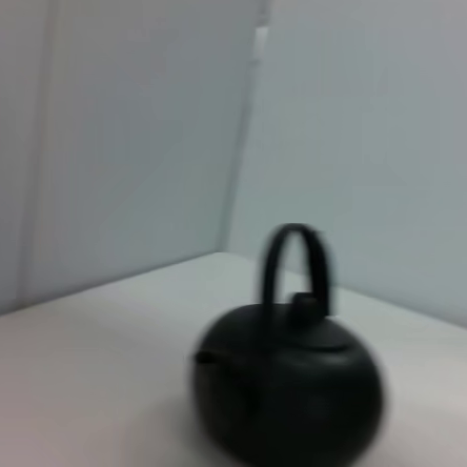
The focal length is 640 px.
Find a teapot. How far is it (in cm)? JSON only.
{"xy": [285, 400], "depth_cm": 38.2}
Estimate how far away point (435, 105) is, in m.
0.791
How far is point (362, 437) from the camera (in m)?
0.397
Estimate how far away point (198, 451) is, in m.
0.423
